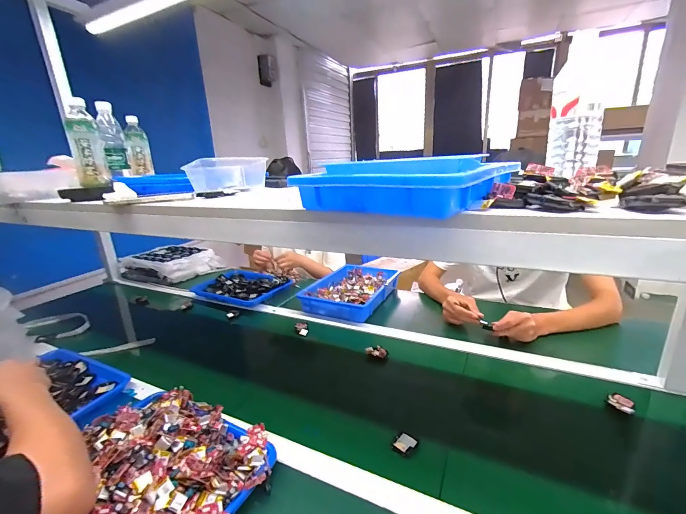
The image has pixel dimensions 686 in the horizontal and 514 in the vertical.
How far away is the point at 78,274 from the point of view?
5.756 feet

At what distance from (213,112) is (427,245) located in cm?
243.2

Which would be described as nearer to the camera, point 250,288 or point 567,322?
point 567,322

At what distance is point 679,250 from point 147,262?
5.177 ft

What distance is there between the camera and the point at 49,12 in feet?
3.504

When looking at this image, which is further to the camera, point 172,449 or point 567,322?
point 567,322

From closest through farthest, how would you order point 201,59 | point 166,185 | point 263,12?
point 166,185
point 201,59
point 263,12

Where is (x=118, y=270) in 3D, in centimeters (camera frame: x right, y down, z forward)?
(-97.9, 5.7, 139.0)

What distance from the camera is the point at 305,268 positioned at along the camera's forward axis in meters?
1.337

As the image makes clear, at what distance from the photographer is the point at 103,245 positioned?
50.21 inches

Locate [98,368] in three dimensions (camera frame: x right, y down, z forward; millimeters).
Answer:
(-601, 275, 785)

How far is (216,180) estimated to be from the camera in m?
0.655

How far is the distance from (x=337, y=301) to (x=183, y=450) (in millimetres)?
567

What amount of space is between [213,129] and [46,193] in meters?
1.818

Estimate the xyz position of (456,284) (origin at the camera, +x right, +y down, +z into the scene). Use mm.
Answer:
(606, 147, 1692)

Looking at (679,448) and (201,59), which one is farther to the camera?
(201,59)

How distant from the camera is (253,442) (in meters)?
0.518

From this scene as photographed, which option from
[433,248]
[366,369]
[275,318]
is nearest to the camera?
[433,248]

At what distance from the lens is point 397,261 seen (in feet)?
8.492

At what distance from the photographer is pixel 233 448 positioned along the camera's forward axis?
0.507 metres

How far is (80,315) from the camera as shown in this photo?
3.447 feet

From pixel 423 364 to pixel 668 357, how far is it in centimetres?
47.2

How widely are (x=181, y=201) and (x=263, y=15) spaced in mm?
2376
